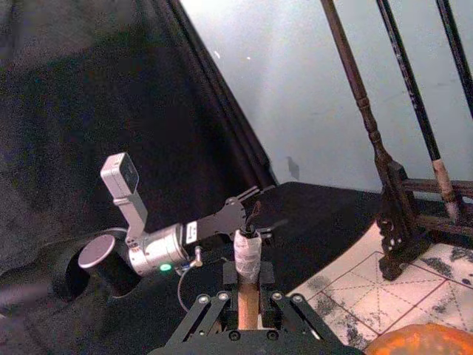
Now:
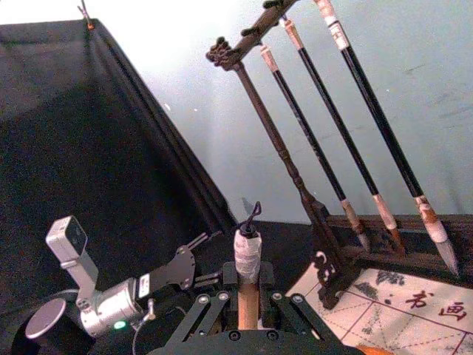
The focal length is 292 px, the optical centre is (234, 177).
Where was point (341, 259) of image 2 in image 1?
[411, 229]
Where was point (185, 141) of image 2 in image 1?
[232, 93]
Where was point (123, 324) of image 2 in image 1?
[168, 267]
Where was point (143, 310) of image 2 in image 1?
[190, 256]
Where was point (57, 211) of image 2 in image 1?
[103, 154]
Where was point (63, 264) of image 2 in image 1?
[115, 200]
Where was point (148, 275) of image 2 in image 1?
[195, 223]
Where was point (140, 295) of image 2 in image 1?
[187, 241]
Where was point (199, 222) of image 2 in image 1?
[240, 179]
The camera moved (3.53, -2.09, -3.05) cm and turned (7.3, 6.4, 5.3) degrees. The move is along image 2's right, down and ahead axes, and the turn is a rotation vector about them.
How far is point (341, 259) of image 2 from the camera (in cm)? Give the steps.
Match in image 1: (411, 229)
Lens distortion: small
Corrected for the turn = (411, 229) rotated by (-7.3, -6.4, -5.3) degrees = (379, 249)
Shift in x = 379 - 341 = 38 px
Pixels from centre = 379 - 234 = 145 px
Depth = (focal length * move right - pixels from centre * move ahead) / shift = (292 * 3.53 - 145 * (-3.05)) / 38 = (1030.76 - (-442.25)) / 38 = 1473.01 / 38 = 38.8 cm
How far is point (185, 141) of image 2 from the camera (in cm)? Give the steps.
Match in image 1: (232, 93)
Lens distortion: small
Corrected for the turn = (232, 93) rotated by (-7.3, -6.4, -5.3) degrees = (194, 134)
Shift in x = 194 - 185 = 9 px, too small to triangulate
Estimated depth: about 98.2 cm
